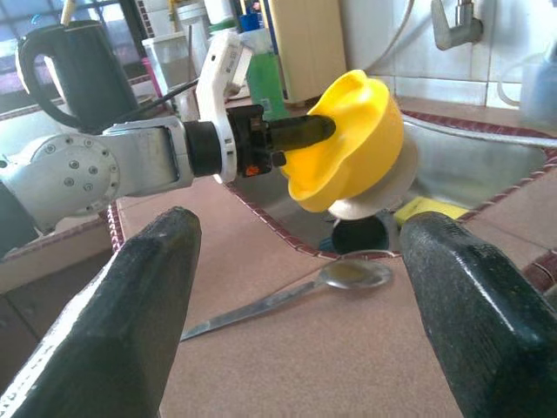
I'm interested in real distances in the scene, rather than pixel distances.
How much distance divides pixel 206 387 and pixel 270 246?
0.467 feet

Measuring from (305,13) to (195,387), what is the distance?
2.177 ft

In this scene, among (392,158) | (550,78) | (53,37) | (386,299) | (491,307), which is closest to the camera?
(491,307)

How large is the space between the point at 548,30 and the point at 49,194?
0.56 meters

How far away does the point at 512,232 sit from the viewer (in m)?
0.28

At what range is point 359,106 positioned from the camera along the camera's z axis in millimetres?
319

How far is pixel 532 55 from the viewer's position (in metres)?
0.46

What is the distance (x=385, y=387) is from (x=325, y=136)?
0.22 m

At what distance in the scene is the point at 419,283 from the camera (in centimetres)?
8.8

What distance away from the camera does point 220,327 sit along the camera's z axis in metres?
0.26

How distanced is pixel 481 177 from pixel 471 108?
0.405 feet

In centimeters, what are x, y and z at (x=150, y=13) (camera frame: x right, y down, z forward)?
(-40.6, -60.6, 110.6)

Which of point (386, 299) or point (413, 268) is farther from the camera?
point (386, 299)

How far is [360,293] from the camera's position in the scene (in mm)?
255

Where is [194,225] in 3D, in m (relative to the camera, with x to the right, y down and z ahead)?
(-0.023, 0.006, 0.095)

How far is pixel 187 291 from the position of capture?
8.9cm

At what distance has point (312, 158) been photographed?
1.106 feet

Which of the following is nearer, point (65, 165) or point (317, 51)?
point (65, 165)

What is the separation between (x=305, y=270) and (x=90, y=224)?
618 mm

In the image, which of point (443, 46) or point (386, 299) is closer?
point (386, 299)

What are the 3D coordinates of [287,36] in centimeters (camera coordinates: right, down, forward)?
(1.9, -31.8, 65.9)

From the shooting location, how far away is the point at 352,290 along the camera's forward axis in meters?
0.26

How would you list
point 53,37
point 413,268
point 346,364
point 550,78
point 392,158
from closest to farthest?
point 413,268 < point 346,364 < point 392,158 < point 550,78 < point 53,37
